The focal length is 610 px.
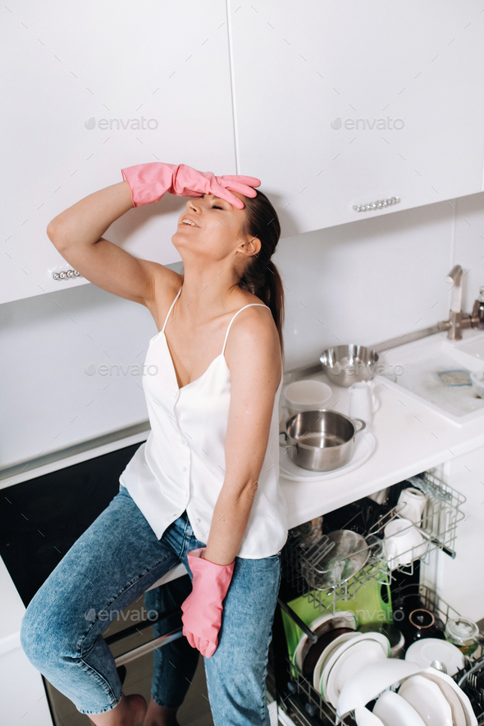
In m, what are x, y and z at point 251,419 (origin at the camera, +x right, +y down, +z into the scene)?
(0.02, 0.11, 1.19)

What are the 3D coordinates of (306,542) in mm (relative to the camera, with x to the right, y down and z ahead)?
(165, 459, 1557)

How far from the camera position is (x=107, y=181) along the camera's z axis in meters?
1.17

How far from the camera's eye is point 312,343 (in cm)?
198

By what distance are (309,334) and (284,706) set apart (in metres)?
1.06

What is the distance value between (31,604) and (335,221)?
1.07m

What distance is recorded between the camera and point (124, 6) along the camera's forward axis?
1.07 m

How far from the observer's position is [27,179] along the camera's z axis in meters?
1.08

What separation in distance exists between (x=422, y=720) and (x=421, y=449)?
0.62 meters

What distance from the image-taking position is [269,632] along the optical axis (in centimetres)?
129

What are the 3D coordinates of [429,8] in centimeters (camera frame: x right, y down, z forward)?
(43, -82, 141)

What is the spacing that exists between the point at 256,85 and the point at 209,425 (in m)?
0.70

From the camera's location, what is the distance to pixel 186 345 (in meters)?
1.34

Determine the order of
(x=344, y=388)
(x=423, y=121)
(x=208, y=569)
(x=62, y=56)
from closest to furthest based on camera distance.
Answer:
(x=62, y=56) < (x=208, y=569) < (x=423, y=121) < (x=344, y=388)

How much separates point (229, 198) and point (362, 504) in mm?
964

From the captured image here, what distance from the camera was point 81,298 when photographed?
5.18 feet

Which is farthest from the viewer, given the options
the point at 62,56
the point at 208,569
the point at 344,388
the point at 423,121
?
the point at 344,388

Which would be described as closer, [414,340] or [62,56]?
[62,56]

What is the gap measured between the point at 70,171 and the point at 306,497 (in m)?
0.89

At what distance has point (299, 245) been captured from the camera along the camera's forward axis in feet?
6.00

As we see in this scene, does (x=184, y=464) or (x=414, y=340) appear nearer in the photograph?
(x=184, y=464)

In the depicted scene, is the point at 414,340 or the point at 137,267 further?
the point at 414,340

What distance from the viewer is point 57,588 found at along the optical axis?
1.20m
